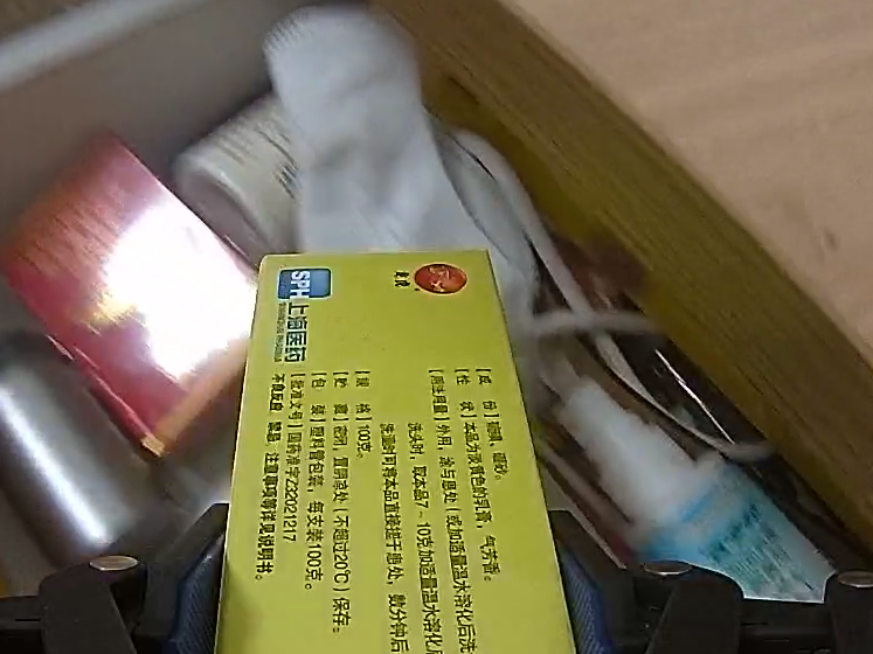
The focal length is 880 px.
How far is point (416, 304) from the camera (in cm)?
16.2
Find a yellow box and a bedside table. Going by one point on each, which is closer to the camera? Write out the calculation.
Yellow box: at (387, 530), depth ≈ 12.0 cm
Bedside table: at (810, 27), depth ≈ 15.2 cm
Comparison: 12.0 < 15.2
Closer: yellow box
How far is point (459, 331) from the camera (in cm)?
15.5
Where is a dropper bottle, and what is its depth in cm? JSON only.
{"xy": [692, 491], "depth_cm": 21.6}
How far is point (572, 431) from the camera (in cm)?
23.5
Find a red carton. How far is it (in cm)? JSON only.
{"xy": [122, 304], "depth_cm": 23.3}
